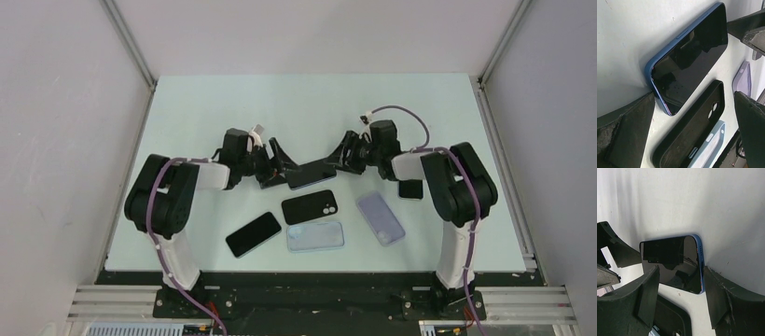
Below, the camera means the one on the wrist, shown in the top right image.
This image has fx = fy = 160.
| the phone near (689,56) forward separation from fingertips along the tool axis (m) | 0.042 |
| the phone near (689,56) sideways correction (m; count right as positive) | -0.004 |
